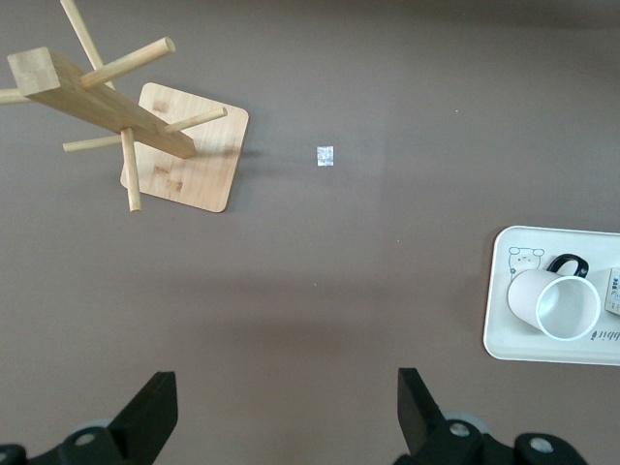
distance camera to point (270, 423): 60.8 cm.
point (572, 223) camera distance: 60.5 cm.
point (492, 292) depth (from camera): 60.4 cm.
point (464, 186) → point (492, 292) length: 17.7 cm.
